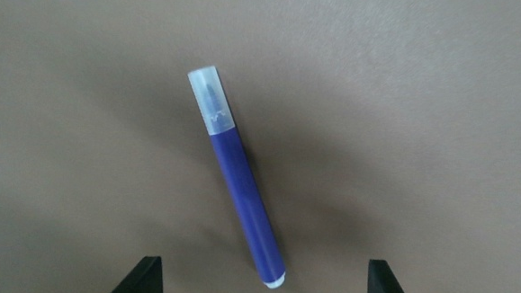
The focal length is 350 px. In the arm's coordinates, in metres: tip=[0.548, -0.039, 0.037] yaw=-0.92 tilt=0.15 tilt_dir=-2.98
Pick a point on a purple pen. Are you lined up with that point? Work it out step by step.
Purple pen: pixel (204, 79)
Spot straight below the gripper: (275, 225)
Error right in the picture ≈ -0.037 m
Error up in the picture ≈ 0.086 m
Picture right, in the arm's axes = (cos(yaw), sin(yaw)) = (cos(-0.92), sin(-0.92)) = (0.606, -0.796)
Picture up, in the arm's axes = (-sin(yaw), cos(yaw)) = (0.796, 0.606)
Move = error right × picture right + error up × picture up = -0.037 × (0.606, -0.796) + 0.086 × (0.796, 0.606) = (0.046, 0.082) m
Target = tip + move = (0.548, -0.039) + (0.046, 0.082) = (0.594, 0.043) m
Length of the move = √(0.046² + 0.082²) = 0.094 m
Lined up (within 0.02 m)? 0.094 ≥ 0.02, so no
